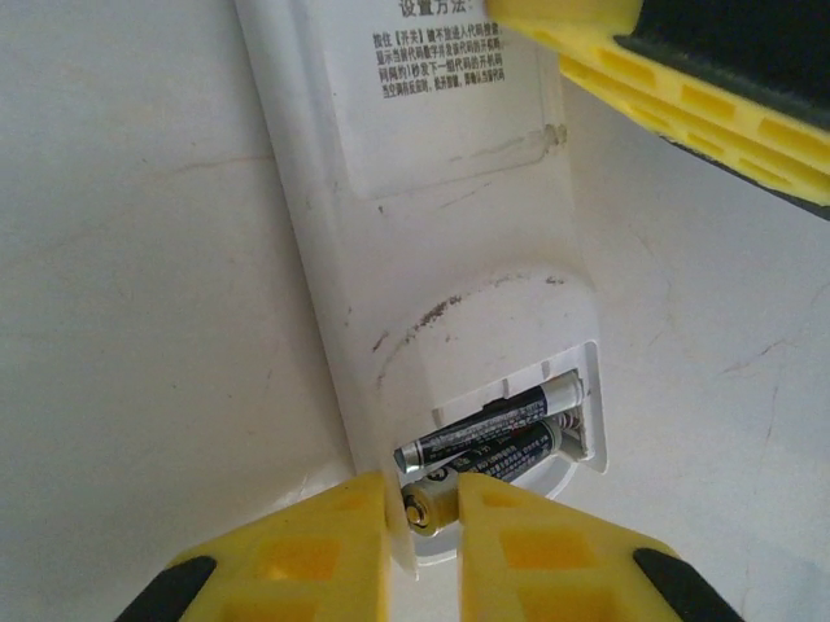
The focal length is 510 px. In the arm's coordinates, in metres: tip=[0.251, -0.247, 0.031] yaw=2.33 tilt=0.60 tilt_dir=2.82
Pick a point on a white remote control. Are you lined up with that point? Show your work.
White remote control: pixel (441, 258)
Spot straight below the gripper: (424, 500)
Gap right in the image ≈ 0.004 m
Gap up in the image ≈ 0.045 m
Image right, in the arm's axes = (cos(yaw), sin(yaw)) = (cos(2.33), sin(2.33)) = (-0.688, 0.725)
Image up, in the arm's axes = (-sin(yaw), cos(yaw)) = (-0.725, -0.688)
Move = gap right · image right + gap up · image up = 0.004 · (-0.688, 0.725) + 0.045 · (-0.725, -0.688) = (-0.035, -0.028) m
Target = tip + move = (0.251, -0.247) + (-0.035, -0.028) = (0.216, -0.275) m
Distance to move = √((-0.035)² + (-0.028)²) = 0.045 m
Lined up (within 0.02 m)? 0.045 ≥ 0.02, so no
